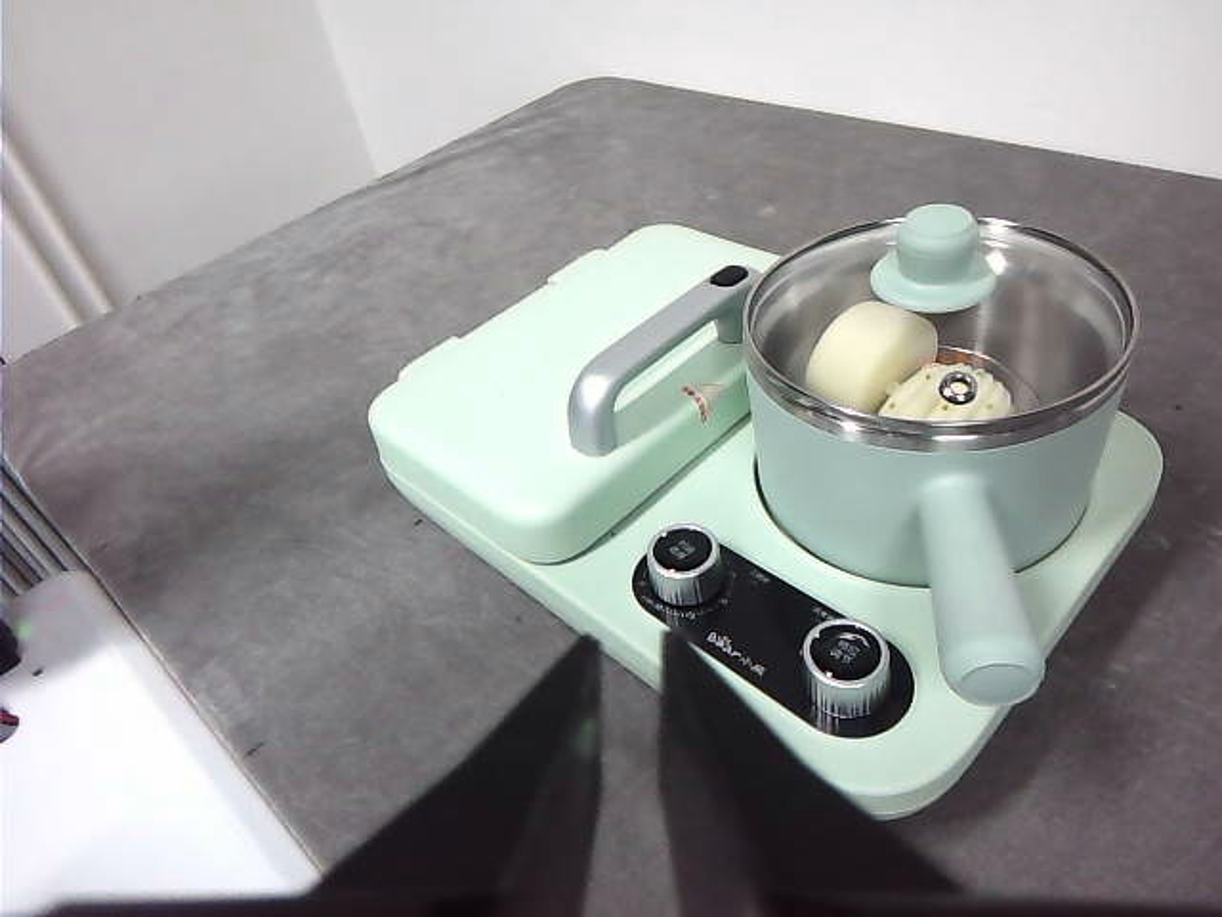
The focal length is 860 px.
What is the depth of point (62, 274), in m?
1.329
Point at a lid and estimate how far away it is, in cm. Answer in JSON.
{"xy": [1028, 314], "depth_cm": 38.6}
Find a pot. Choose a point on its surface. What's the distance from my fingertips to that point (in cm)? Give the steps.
Where the fingertips would meet: at (633, 662), depth ≈ 12.3 cm
Pot: at (940, 505), depth ≈ 32.3 cm
Forward = object depth - fingertip depth = 32.3 - 12.3 = 20.0 cm
Right of the fingertips ≈ 11.6 cm
Down from the fingertips ≈ -1.1 cm
Total distance = √(forward² + right² + down²) = √(20.0² + 11.6² + (-1.1)²) = 23.1 cm
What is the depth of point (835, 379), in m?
0.390
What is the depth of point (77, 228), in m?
1.321
